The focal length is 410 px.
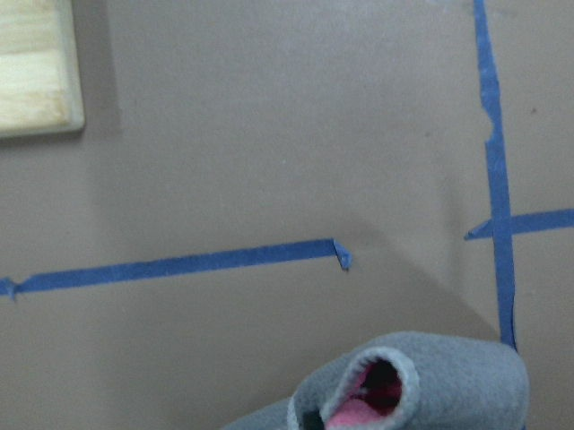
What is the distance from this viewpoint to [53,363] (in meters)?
0.234

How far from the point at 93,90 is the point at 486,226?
0.719 feet

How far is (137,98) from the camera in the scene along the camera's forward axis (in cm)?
21.9

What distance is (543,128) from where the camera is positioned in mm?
214

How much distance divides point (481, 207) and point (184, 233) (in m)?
0.159

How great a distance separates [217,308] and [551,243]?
18.2 cm

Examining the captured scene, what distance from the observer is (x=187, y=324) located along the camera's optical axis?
0.229m

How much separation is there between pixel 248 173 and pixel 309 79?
0.192ft

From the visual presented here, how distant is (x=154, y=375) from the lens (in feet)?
0.762

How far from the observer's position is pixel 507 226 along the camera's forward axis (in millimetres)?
219

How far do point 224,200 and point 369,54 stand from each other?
4.22 inches

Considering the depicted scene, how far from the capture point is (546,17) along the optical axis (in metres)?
0.209

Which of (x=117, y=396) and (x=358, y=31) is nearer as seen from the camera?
(x=358, y=31)

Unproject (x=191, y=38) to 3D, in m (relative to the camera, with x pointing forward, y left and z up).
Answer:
(0.215, 0.050, 0.091)

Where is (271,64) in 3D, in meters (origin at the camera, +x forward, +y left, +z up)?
(0.215, 0.009, 0.078)

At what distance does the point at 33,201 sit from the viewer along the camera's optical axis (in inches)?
8.89

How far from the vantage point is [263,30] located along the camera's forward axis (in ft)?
0.702

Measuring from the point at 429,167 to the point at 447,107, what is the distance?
0.032 metres

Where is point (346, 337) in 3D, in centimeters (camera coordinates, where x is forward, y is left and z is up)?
(22.6, -3.2, -6.8)
